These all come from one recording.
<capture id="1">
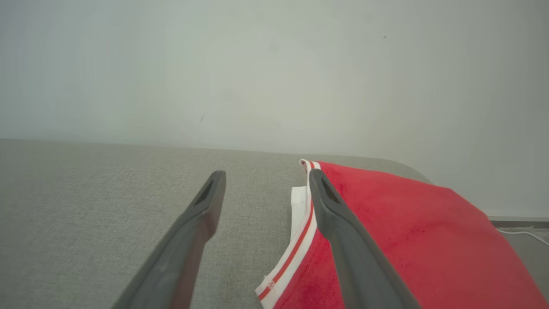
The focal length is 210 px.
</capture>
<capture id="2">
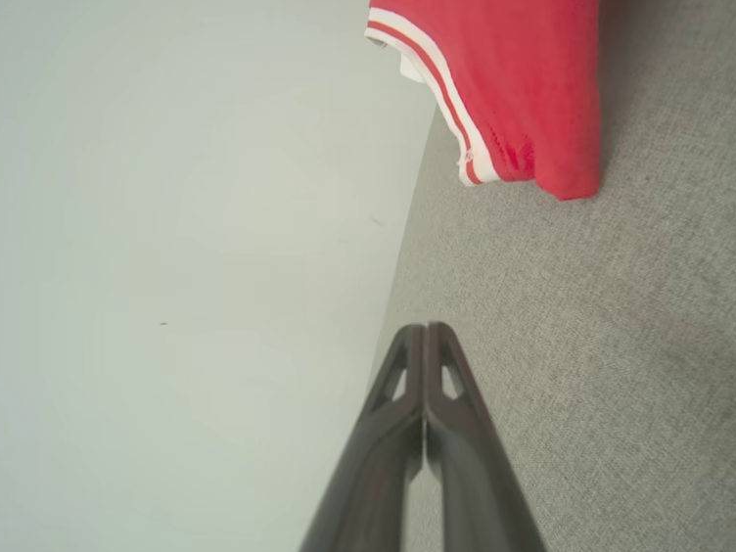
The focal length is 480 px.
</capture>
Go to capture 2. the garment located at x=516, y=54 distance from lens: 132 mm
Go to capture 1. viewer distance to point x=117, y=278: 159 mm
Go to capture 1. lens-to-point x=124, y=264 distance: 169 mm
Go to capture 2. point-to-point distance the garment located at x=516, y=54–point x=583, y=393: 107 mm
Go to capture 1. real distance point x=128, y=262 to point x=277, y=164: 217 mm
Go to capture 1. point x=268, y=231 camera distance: 217 mm
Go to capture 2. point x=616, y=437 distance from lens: 133 mm
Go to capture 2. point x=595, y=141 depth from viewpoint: 131 mm
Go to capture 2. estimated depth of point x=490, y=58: 143 mm
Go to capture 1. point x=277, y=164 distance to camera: 331 mm
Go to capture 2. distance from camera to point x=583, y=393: 148 mm
